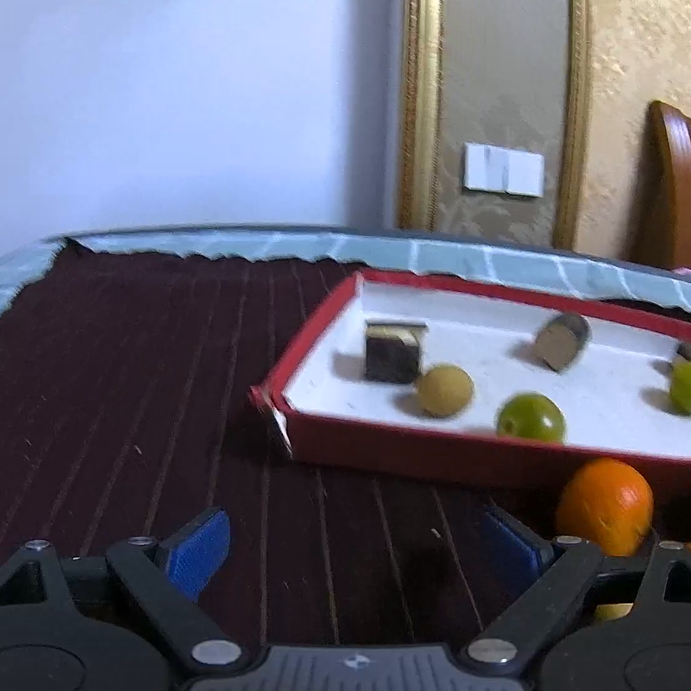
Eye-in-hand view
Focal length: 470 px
<question>I'm wondering how far the red-rimmed tray at pixel (486, 342) is from the yellow-green fruit at pixel (445, 387). In mm, please.</question>
<answer>109 mm</answer>
<question>Camera distance of the red-rimmed tray? In mm, please.</question>
<answer>327 mm</answer>
<question>In this image, is the yellow-green fruit at pixel (445, 387) narrower than 48 mm? Return a boolean.</question>
<answer>true</answer>
<question>From this vantage point, how far off is the yellow-green fruit at pixel (445, 387)? In mm, please.</question>
<answer>235 mm</answer>
